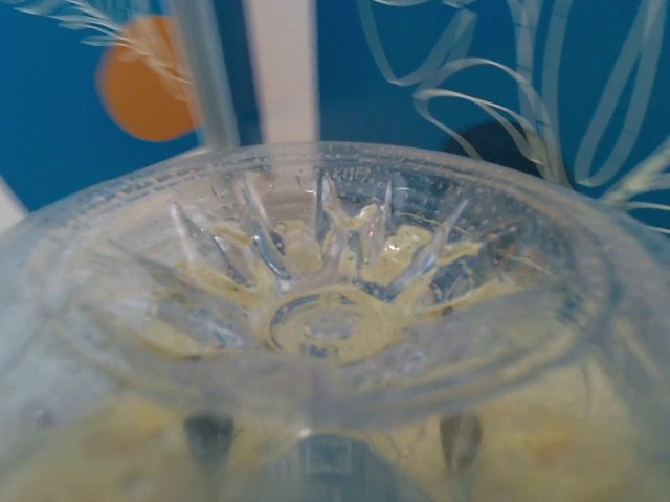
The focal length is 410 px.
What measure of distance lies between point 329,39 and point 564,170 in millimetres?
208

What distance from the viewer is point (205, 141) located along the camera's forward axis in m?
0.62

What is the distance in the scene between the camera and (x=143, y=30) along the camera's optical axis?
1.579ft

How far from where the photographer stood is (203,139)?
2.030 feet

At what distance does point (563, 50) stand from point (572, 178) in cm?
6.4

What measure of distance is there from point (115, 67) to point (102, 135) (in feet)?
0.29

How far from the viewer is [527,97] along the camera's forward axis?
0.22 m

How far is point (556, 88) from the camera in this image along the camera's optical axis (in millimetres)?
203

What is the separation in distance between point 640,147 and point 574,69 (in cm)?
4.7

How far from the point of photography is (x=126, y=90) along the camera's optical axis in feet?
1.67

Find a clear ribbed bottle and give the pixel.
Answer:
[326, 315]

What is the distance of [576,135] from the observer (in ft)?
0.67

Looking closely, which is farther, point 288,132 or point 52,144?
point 52,144

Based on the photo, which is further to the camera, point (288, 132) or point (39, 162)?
point (39, 162)

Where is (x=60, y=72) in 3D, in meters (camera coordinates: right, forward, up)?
(-0.305, 0.456, 0.200)

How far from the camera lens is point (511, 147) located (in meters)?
0.24

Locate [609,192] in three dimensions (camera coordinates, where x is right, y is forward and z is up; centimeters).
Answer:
(13.9, 20.4, 2.9)

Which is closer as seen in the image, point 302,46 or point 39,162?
point 302,46
